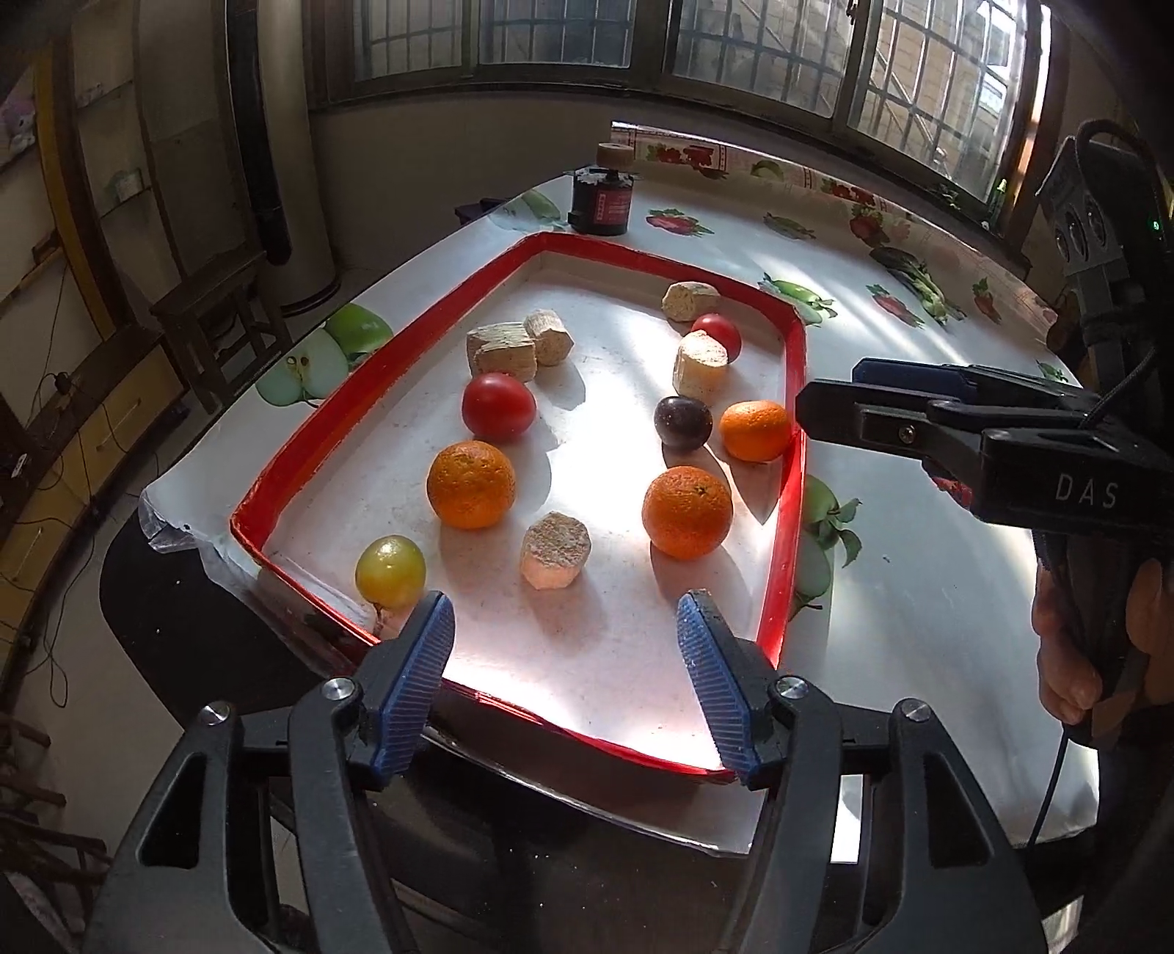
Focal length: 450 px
Question: Before grasping, the arm should get the yellow-green grape near (389, 571) into the image centre. Should the camera yaw right or left?
Answer: Left

Question: Suppose a radar at the camera lens pinged once. Would the echo off the cork lid near (609, 153) arrive after the echo off the yellow-green grape near (389, 571)?
Answer: Yes

Question: Which would be the incorrect pick if the instruction was 'take the one on the right in this view', the cork lid near (609, 153) or the yellow-green grape near (389, 571)?
Answer: The yellow-green grape

Question: If a depth image from this camera shows near things brighter, would the orange near (687, 514) appear darker than the cork lid near (609, 153)?
Answer: No

